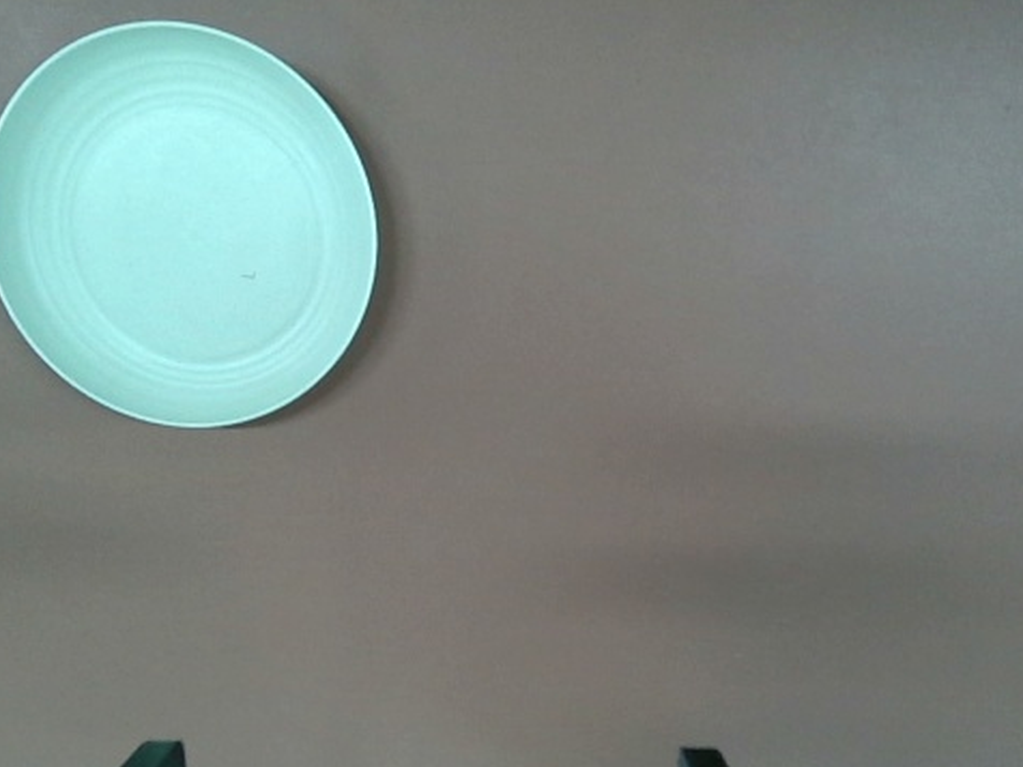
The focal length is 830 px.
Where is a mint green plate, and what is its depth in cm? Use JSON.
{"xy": [177, 211], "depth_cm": 49.3}
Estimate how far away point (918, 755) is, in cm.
60.4
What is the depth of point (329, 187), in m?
0.48
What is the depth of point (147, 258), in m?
0.50
